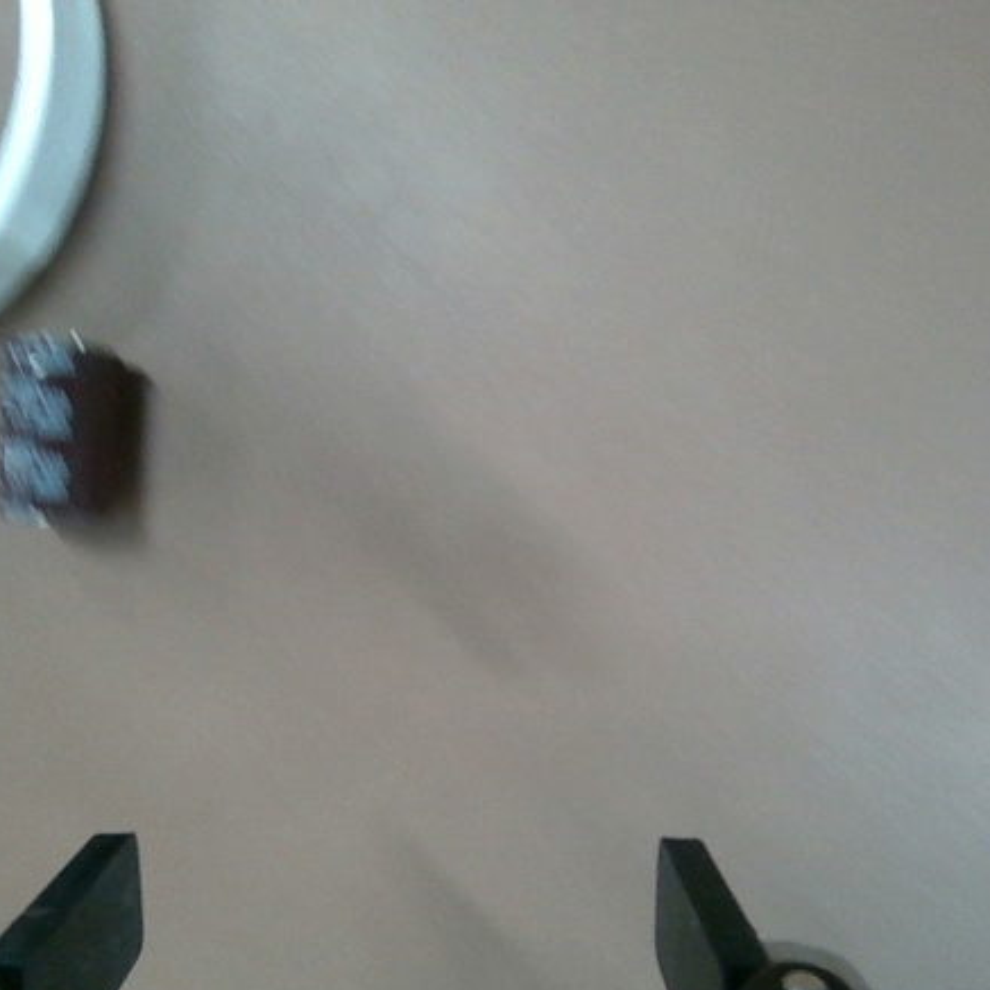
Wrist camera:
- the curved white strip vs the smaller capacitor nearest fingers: the smaller capacitor
